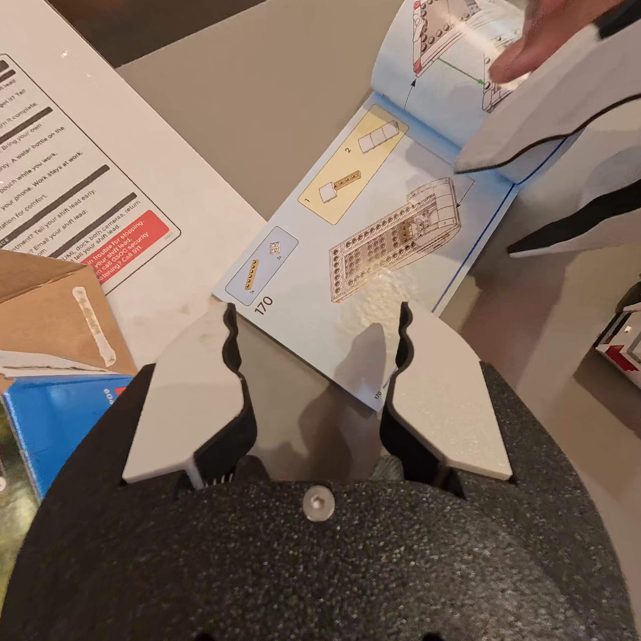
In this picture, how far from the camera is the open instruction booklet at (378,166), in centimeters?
18.9 cm, roughly.
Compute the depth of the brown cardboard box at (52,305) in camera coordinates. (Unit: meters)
0.160 m, roughly.
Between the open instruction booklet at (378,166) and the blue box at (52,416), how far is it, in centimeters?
About 21.7 cm.
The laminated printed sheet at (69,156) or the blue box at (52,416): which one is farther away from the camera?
The laminated printed sheet is farther.
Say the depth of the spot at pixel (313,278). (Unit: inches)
Its depth is about 6.9 in.
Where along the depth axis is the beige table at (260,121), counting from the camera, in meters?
Looks like 0.191 m.
